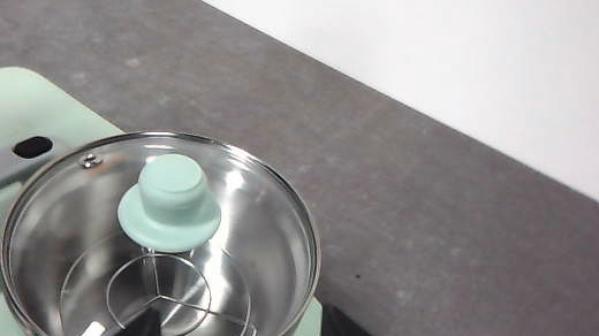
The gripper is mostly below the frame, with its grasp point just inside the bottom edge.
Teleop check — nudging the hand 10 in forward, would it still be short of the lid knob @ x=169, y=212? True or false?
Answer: false
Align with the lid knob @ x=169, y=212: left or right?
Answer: Left, that's it.
